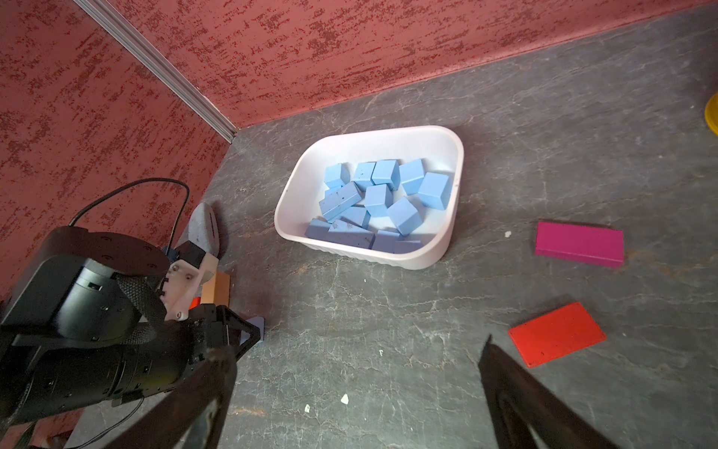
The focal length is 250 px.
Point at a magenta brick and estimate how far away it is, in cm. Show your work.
Pixel: (579, 244)
Edge pixels: (577, 261), (583, 226)
Span in pixels = √((583 − 577)² + (261 − 226)²) = 36 px
True span ≈ 3.1 cm
Depth = focal length × true span / span in pixels = 250 × 3.1 / 36 = 21.5 cm
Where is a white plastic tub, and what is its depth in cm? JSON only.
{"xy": [432, 144], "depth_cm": 31.8}
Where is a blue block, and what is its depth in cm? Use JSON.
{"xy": [435, 191], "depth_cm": 30.0}
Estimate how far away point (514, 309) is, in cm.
23.9
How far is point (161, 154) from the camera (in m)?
0.626
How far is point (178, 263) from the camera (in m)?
0.301
